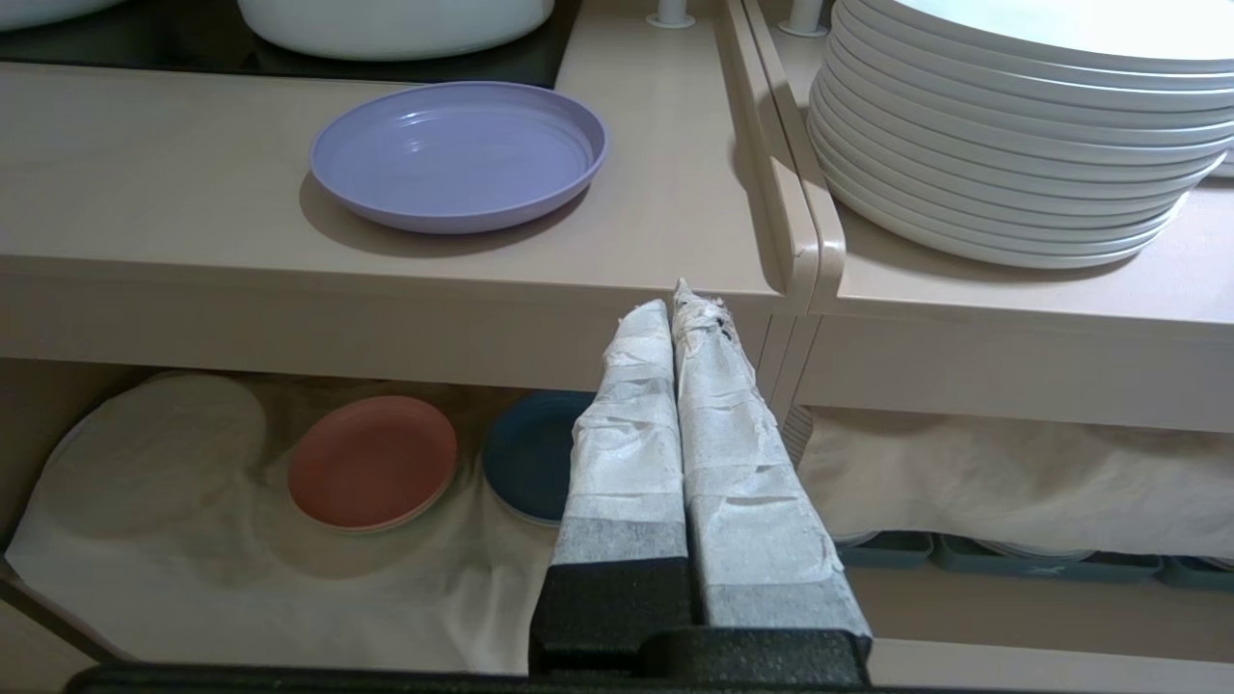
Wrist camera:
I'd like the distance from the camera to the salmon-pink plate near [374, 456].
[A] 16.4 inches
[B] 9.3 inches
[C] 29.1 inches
C

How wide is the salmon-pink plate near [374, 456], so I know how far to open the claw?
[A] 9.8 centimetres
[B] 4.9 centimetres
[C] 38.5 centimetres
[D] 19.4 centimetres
D

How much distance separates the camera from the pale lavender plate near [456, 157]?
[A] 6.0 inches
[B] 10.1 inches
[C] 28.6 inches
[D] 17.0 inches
D

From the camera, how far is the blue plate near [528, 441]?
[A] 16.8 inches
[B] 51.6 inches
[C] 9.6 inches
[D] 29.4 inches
D

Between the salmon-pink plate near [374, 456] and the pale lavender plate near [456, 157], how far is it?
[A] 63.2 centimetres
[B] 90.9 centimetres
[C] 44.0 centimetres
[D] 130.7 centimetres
C

